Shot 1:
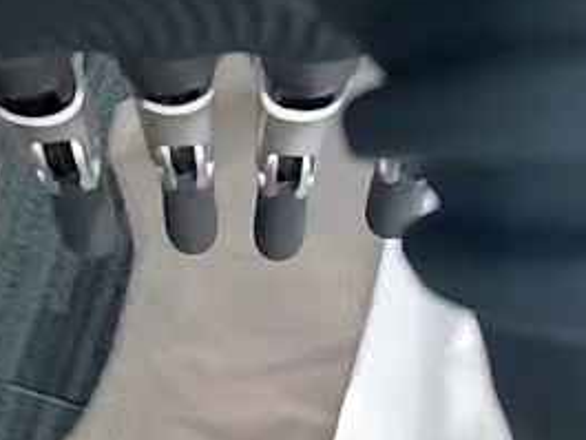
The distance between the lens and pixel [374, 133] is 7cm.
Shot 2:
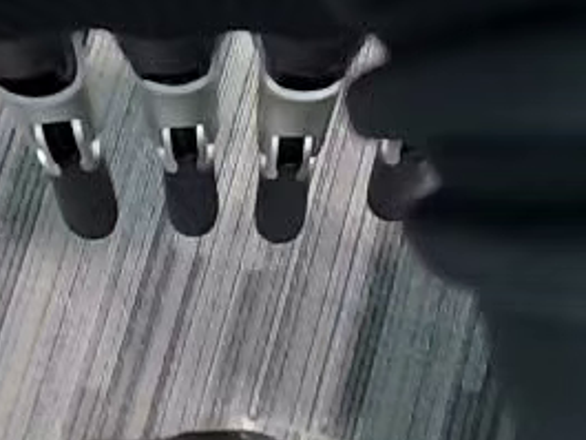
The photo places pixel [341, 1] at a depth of 7cm.
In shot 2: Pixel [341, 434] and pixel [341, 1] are 54cm apart.
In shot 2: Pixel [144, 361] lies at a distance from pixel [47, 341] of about 9cm.
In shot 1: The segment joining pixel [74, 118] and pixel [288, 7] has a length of 7cm.
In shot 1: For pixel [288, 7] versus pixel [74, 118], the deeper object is pixel [74, 118].
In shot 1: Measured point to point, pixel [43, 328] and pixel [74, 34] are 58cm apart.
